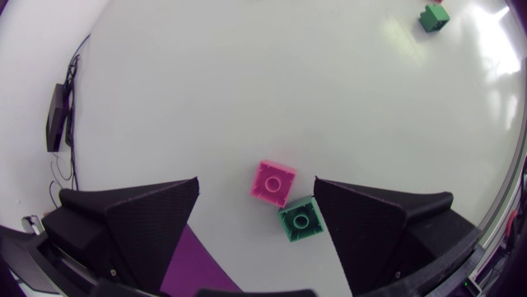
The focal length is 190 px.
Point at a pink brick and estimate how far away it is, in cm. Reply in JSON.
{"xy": [275, 174], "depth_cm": 15.2}
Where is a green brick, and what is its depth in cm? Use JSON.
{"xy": [299, 215], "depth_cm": 14.2}
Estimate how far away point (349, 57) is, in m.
0.15
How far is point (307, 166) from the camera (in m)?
0.16
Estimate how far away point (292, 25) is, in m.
0.17
